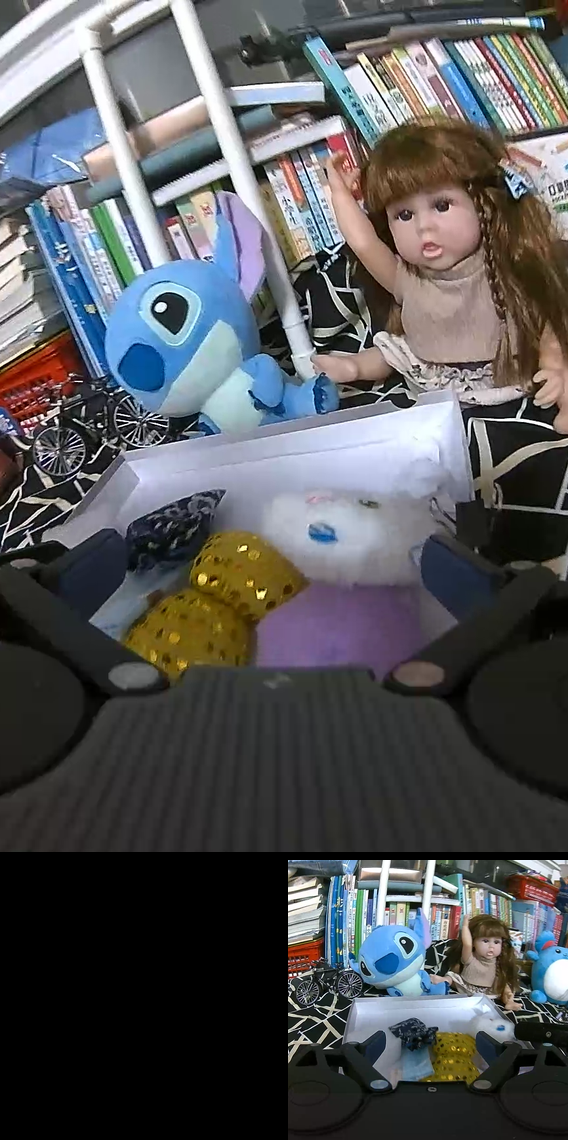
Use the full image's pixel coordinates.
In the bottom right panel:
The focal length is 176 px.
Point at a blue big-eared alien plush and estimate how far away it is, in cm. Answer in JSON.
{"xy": [390, 960], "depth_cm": 31.2}
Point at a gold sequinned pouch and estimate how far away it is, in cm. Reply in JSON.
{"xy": [452, 1054], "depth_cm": 23.6}
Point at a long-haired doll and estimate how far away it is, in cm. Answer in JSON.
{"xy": [487, 965], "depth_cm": 42.2}
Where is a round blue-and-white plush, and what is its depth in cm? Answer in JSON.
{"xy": [557, 979], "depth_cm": 41.6}
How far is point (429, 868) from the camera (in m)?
0.353
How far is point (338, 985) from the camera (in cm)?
37.4
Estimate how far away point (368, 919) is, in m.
0.397
